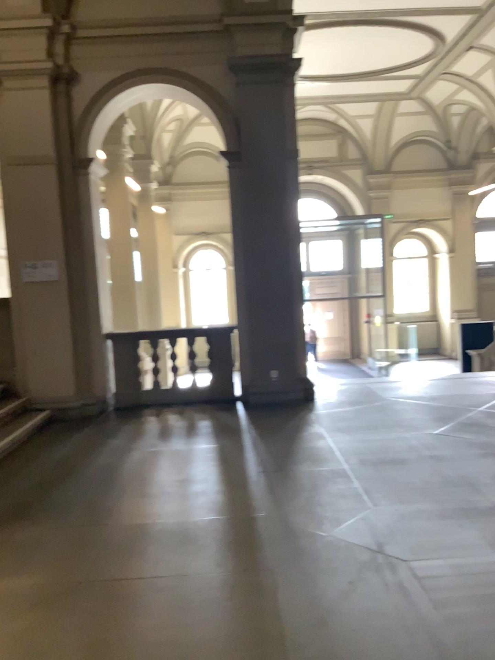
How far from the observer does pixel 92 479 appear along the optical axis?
450 cm

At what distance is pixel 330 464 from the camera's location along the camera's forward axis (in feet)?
15.0

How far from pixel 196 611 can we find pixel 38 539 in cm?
137

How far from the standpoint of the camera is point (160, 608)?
268cm

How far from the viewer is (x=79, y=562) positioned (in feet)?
10.4

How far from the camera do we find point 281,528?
346 centimetres

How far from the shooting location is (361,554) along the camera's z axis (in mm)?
3080

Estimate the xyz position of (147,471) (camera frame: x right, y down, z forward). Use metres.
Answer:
(-0.83, 1.25, 4.63)

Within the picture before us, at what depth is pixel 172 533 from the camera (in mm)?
3473

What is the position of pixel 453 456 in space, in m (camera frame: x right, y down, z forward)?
(1.70, 1.10, 4.54)

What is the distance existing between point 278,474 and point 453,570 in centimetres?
174

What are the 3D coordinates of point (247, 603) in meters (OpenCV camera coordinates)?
(0.01, 1.36, 2.69)

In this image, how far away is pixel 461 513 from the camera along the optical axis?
3.53 meters

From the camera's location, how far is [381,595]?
2.68 metres
